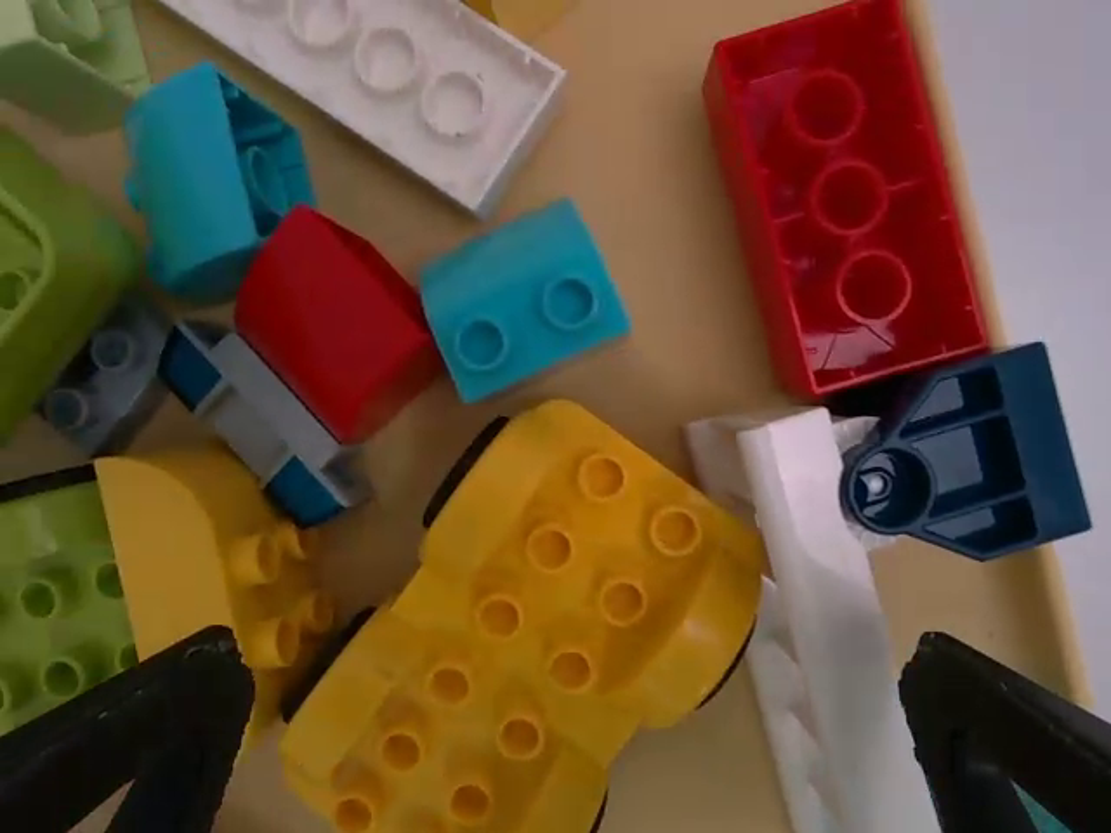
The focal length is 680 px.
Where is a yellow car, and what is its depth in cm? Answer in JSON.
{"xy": [540, 608], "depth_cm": 12.6}
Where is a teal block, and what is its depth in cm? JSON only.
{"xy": [525, 301], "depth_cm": 11.7}
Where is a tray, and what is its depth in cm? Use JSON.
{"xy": [669, 295], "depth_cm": 14.3}
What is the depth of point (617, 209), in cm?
14.3
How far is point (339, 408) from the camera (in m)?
0.13
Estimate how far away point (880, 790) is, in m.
0.10
